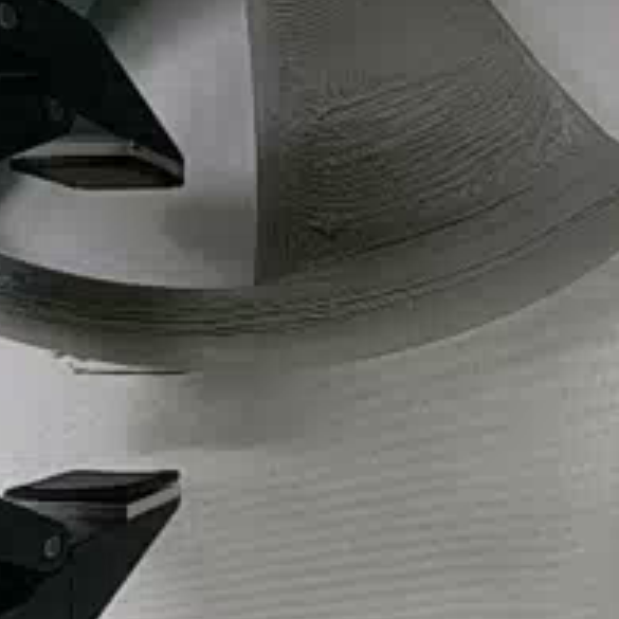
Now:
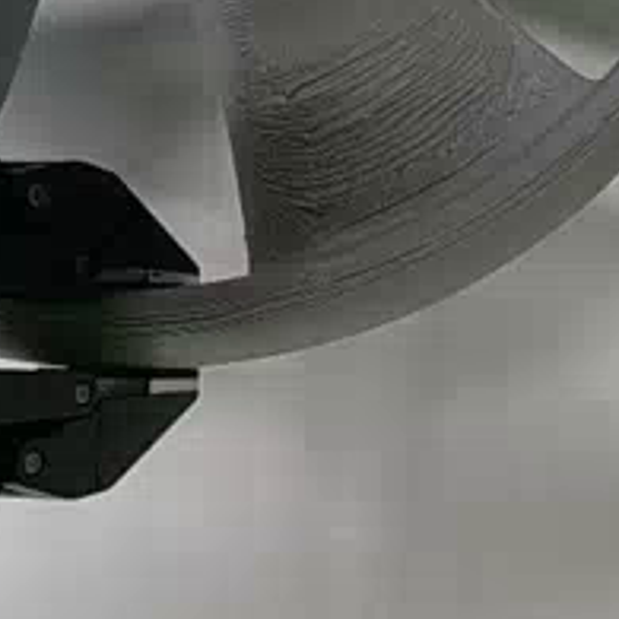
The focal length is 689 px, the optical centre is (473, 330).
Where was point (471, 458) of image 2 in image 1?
out of view
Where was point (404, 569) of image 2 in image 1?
out of view
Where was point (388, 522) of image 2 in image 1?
out of view
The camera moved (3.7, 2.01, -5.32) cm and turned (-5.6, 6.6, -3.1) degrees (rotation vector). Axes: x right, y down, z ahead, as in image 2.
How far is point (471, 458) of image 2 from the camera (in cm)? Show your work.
Same point in image 1: out of view, so can't triangulate
Depth by eye ≈ 24.1 cm
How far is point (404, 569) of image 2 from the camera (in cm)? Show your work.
Same point in image 1: out of view, so can't triangulate
Depth by eye ≈ 23.7 cm
